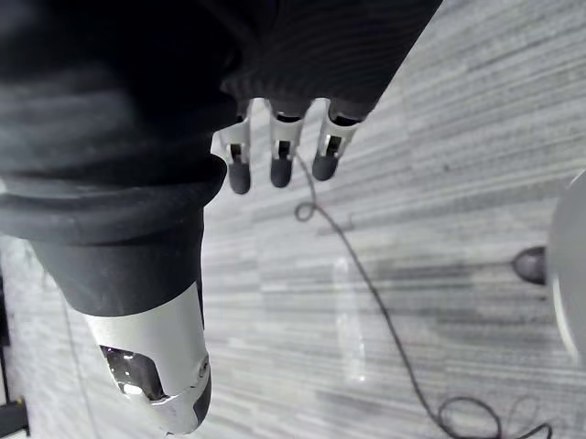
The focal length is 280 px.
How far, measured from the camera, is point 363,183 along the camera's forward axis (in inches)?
25.96

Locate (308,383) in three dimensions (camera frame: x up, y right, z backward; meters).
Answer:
(-0.449, 0.063, -0.796)

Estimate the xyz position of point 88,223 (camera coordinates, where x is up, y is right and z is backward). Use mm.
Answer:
(1, -35, -49)

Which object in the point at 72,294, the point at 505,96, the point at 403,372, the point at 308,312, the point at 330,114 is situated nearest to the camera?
the point at 72,294

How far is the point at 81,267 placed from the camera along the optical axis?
5.7 centimetres

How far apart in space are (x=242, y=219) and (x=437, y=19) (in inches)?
28.09

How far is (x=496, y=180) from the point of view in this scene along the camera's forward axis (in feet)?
1.666

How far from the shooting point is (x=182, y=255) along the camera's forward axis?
6.7 cm

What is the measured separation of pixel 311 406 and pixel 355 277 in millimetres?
416

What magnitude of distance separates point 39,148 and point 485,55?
27.31 inches

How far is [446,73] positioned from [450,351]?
1.848 ft

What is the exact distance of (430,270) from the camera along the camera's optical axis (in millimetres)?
581

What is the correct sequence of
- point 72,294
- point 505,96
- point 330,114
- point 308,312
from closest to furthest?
point 72,294, point 330,114, point 505,96, point 308,312

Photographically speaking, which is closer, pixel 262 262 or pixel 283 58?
pixel 283 58

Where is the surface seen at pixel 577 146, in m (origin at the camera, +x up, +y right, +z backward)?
(0.133, 0.473, -0.439)

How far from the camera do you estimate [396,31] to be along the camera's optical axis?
0.227ft

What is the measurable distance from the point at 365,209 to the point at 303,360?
1.558 feet

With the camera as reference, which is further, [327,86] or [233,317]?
[233,317]

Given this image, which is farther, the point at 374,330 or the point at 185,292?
the point at 374,330

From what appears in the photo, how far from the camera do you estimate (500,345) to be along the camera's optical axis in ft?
1.690

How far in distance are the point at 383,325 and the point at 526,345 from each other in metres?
0.258

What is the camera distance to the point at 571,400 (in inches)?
17.78

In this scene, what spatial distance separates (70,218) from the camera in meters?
0.048
